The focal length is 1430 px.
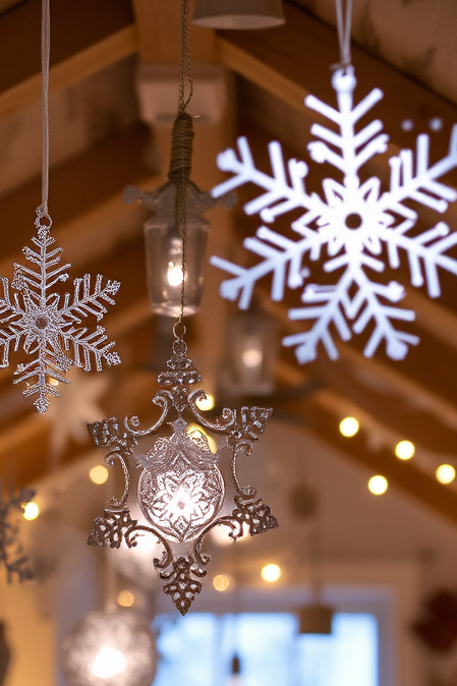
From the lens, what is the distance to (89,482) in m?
6.06

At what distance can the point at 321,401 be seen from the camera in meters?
5.89

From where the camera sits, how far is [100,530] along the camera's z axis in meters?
1.76

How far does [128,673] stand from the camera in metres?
3.43

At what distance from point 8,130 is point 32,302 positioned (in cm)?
170

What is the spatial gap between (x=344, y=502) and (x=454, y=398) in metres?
1.76

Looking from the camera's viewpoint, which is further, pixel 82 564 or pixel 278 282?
pixel 82 564

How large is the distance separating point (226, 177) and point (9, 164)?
23.8 inches

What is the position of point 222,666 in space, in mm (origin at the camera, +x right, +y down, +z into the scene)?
(-26, 1390, 6107)

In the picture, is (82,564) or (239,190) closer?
(239,190)

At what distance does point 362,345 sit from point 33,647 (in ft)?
7.16

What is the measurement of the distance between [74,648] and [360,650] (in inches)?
112

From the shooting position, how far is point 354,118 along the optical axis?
1517mm

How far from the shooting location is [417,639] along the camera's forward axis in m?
6.05

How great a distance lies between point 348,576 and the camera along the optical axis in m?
6.10

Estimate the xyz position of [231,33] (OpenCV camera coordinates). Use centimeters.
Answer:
(1, -68, 319)

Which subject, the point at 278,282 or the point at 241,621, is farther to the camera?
the point at 241,621

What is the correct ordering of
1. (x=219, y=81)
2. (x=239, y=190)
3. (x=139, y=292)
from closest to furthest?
(x=219, y=81), (x=239, y=190), (x=139, y=292)

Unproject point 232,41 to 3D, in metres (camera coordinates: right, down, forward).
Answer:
(0.01, -0.67, 3.19)

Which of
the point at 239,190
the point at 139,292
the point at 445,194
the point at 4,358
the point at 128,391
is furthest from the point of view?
the point at 128,391

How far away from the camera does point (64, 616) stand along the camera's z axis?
5.91 m

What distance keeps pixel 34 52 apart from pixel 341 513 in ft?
11.5

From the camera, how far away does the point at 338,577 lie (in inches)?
240
